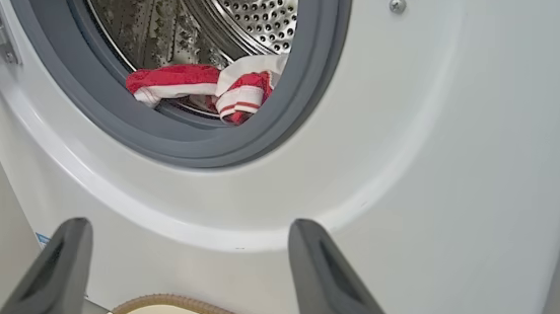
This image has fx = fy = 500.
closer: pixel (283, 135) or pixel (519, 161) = pixel (519, 161)
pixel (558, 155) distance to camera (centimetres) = 28.3
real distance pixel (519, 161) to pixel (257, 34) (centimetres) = 53.0
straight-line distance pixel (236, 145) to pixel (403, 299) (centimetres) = 16.8
